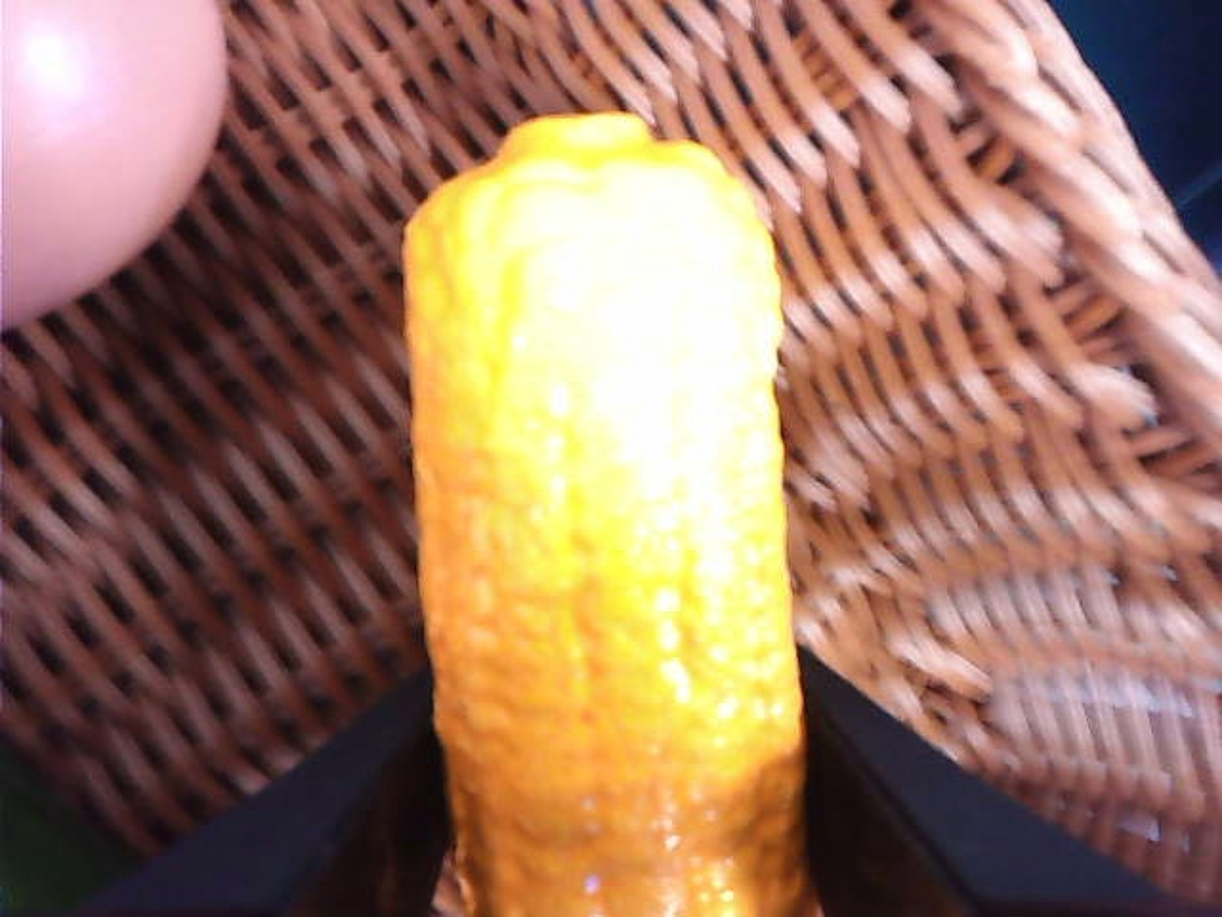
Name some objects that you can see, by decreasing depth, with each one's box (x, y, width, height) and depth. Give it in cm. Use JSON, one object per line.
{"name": "dark green object", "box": [0, 743, 139, 174], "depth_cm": 13.0}
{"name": "brown wicker basket", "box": [2, 0, 1220, 900], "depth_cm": 12.4}
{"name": "pink round object", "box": [0, 0, 225, 327], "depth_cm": 9.8}

